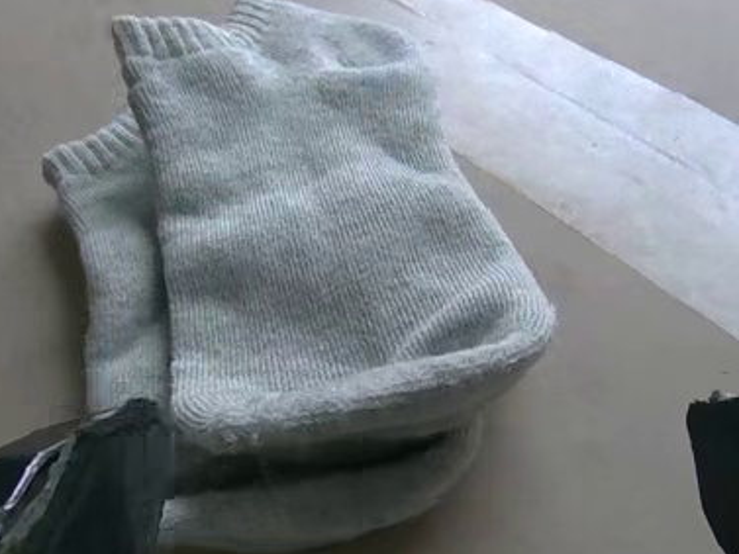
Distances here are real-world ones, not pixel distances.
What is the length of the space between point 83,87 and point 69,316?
0.332 feet

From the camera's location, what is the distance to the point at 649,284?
0.583ft

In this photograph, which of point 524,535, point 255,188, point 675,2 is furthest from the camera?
point 675,2

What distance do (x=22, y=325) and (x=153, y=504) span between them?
0.374 feet

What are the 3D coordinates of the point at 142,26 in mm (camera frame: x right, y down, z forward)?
(-62, -68, 214)

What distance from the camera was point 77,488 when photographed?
0.229ft

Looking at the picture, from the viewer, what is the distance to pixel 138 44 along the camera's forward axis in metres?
0.209

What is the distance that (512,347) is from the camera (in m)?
0.136

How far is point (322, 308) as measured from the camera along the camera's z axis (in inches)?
6.03

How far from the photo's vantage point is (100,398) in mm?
159

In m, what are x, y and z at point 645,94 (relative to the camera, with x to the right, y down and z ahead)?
(0.079, -0.052, 0.224)

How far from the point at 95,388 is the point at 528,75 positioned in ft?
0.500

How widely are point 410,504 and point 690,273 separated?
3.56 inches

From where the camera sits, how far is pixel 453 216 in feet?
0.547

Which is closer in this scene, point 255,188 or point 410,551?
point 410,551

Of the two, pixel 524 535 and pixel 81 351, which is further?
pixel 81 351

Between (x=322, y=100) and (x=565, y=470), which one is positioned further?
(x=322, y=100)

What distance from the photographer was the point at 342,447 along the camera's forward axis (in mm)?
138

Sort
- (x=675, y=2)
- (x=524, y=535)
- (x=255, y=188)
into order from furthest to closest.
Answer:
(x=675, y=2) → (x=255, y=188) → (x=524, y=535)

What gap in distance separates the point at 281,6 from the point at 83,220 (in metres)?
0.086

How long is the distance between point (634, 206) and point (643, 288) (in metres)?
0.030

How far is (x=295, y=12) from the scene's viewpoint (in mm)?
224

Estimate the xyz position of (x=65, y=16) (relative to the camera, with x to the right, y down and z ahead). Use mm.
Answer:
(-113, -97, 291)
